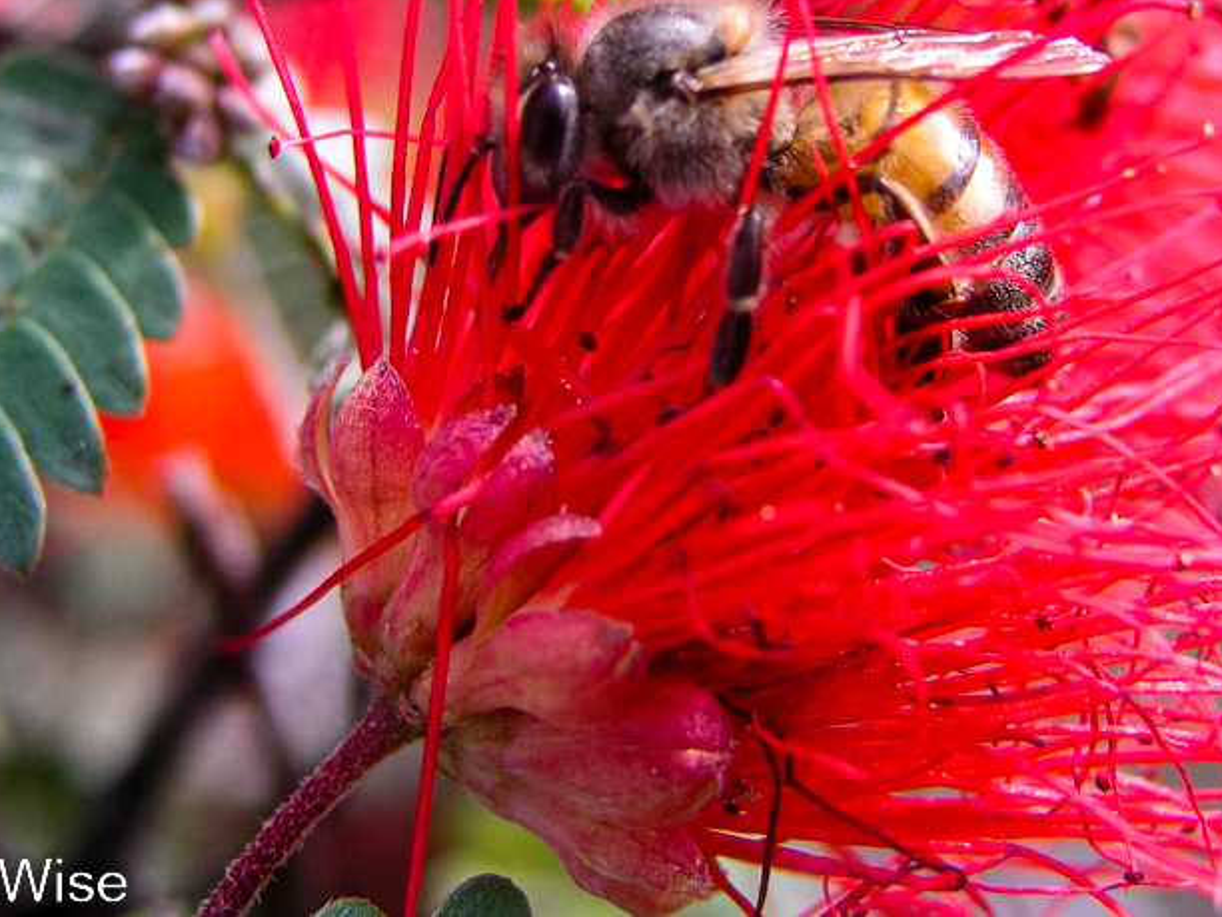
Depth reading at the bee at 715,112? about 49 mm
